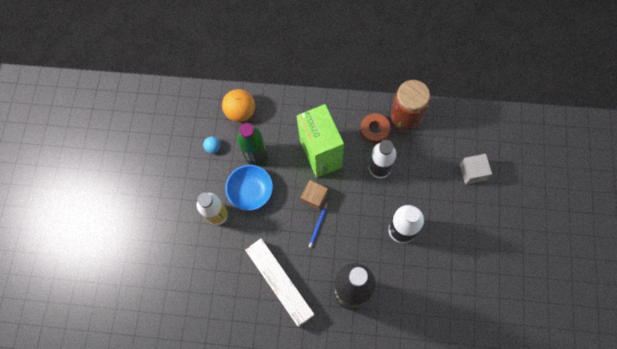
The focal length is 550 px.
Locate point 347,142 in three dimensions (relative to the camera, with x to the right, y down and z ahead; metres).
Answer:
(0.094, -0.078, 1.328)

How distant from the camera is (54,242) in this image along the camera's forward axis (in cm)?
128.0

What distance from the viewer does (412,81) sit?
1.232 meters

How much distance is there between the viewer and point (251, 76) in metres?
2.403

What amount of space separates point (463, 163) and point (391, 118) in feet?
0.659

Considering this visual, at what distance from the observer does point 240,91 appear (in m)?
1.304

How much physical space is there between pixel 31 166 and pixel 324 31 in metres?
1.476

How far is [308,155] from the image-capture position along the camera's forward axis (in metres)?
1.264

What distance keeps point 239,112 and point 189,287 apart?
417 mm

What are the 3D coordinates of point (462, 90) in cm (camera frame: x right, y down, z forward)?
(65.5, -35.8, 235.0)

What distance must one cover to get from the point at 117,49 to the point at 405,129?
164.1cm

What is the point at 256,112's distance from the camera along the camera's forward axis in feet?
4.459

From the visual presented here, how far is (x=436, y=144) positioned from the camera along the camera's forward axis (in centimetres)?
131.9

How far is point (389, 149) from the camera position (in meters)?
1.162

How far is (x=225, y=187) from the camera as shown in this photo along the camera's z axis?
4.165 feet

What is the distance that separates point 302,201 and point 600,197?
0.685m

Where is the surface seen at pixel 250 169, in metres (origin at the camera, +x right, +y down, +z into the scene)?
(-0.136, -0.011, 1.294)

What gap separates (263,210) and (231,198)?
81 millimetres
